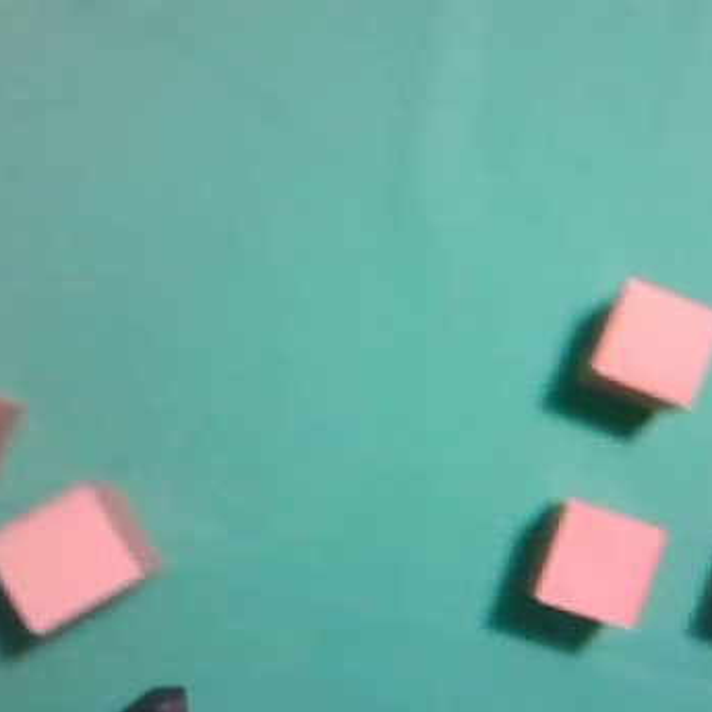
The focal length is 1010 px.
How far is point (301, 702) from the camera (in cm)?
30.0
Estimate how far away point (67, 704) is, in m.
0.29
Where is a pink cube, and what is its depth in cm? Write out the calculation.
Location: (63, 559)
Edges: (43, 506), (98, 606)
Span in the image = √((98 - 43)² + (606 - 506)²) = 114 px
Actual span ≈ 3.0 cm
Distance from the camera = focal length · actual span / span in the image = 1010 · 3.0 / 114 = 26.6 cm
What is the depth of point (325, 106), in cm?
31.6
